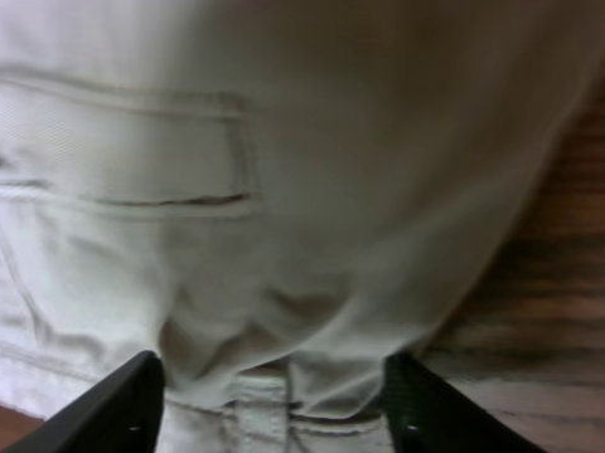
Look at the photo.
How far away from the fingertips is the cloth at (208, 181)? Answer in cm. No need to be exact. 5 centimetres
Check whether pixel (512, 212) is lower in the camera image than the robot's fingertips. no
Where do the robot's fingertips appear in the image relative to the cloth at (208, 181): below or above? below
